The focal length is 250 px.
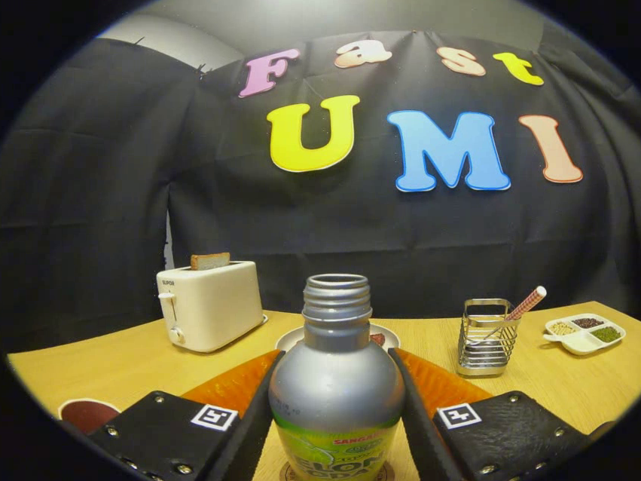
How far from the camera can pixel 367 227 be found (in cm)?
62.7

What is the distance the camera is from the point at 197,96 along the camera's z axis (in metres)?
0.96

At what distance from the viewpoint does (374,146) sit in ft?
2.07

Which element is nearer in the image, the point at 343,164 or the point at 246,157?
the point at 343,164

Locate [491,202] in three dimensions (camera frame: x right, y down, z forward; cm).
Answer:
(43.8, -12.2, 52.1)

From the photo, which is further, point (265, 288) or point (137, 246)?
point (137, 246)

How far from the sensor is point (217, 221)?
81.7 centimetres

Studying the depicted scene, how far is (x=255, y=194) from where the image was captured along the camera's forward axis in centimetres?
75.8

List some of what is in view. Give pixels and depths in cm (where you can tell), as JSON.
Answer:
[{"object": "dark cup", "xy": [87, 412]}, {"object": "plate", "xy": [289, 340]}, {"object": "toaster", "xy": [212, 305], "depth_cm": 38.4}, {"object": "bottle", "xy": [337, 386], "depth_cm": 8.2}, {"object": "bench", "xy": [146, 363], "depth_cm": 29.6}]

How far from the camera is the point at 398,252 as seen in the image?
0.59 meters

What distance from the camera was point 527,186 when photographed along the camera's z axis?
48.2 centimetres

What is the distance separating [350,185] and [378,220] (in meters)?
0.14

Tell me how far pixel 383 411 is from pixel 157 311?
111.1cm

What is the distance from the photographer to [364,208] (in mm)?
632

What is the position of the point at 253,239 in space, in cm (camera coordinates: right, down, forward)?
(-20.9, -0.6, 75.1)

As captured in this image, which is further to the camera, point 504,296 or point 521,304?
point 504,296

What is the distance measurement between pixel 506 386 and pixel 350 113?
820mm

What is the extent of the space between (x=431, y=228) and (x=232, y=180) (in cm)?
65.5
